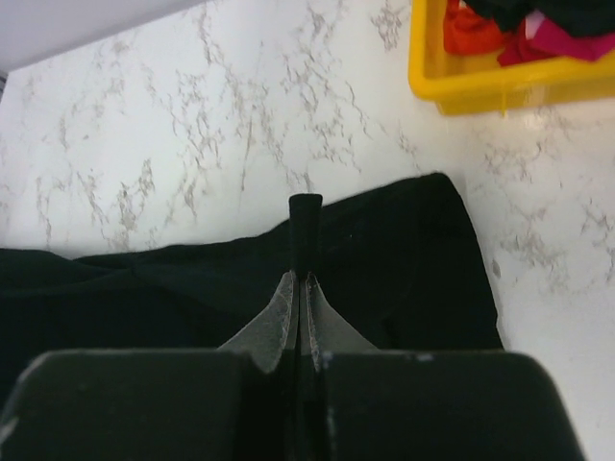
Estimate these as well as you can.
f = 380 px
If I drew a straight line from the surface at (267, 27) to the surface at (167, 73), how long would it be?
0.155m

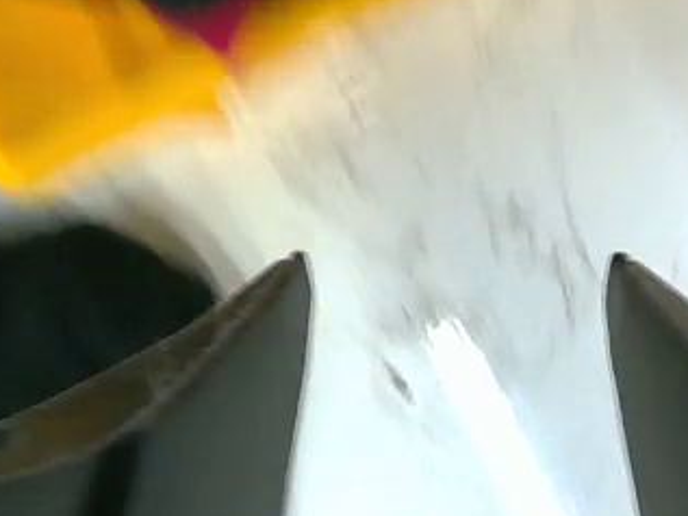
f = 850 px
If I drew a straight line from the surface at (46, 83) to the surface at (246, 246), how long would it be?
0.086m

